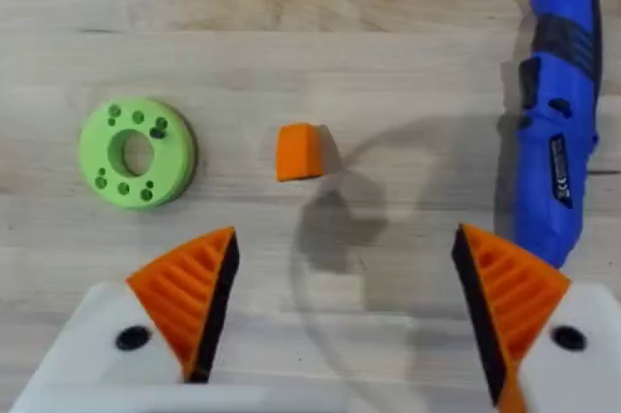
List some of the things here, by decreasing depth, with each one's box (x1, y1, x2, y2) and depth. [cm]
1. green plastic ring: [80, 98, 195, 209], 35.7 cm
2. blue power tool: [514, 0, 602, 269], 31.0 cm
3. orange block: [276, 123, 324, 182], 29.1 cm

